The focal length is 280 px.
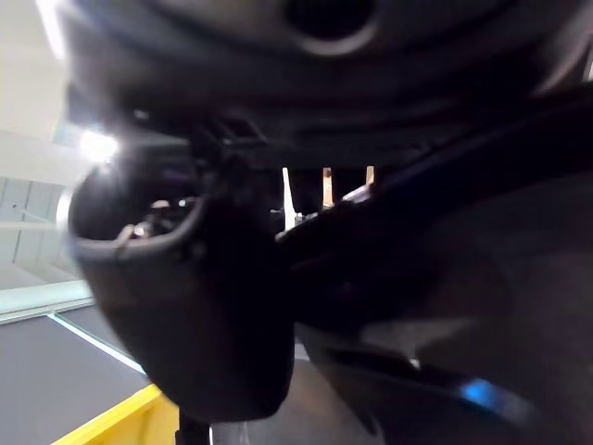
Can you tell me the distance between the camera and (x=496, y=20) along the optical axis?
4.4 cm

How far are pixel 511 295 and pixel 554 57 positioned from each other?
51 millimetres

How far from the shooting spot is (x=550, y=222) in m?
0.061

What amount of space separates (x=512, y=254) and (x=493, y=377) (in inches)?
1.13

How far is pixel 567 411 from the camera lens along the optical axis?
0.062m

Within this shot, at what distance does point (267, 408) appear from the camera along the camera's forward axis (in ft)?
0.217

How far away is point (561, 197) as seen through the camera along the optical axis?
0.059 metres

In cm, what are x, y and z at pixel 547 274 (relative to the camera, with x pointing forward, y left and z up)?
(6.7, -5.8, -1.1)

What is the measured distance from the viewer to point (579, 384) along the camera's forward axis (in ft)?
0.201

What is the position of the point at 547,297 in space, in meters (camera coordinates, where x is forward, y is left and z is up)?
(0.067, -0.059, -0.017)

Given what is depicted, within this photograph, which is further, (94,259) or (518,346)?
(518,346)

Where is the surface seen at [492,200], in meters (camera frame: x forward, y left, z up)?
(0.061, -0.041, 0.006)

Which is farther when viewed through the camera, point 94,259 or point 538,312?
point 538,312

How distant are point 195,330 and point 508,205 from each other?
0.226 feet

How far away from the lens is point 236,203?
0.057 m

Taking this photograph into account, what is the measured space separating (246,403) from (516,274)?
0.229 feet

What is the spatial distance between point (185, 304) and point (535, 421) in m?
0.083

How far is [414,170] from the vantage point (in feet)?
0.206

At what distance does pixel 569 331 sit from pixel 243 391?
77 millimetres

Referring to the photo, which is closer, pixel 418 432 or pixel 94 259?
pixel 94 259

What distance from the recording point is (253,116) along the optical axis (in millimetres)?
55
